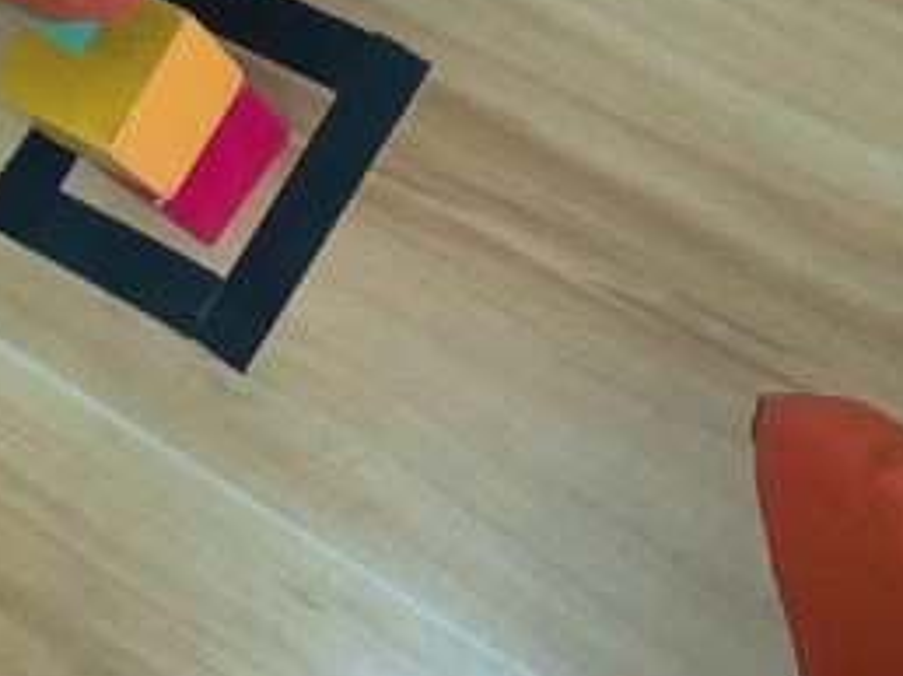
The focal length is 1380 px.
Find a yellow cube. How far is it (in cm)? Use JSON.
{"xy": [141, 103], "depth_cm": 32.0}
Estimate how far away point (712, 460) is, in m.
0.35
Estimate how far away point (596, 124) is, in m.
0.37
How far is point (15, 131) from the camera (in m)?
0.42
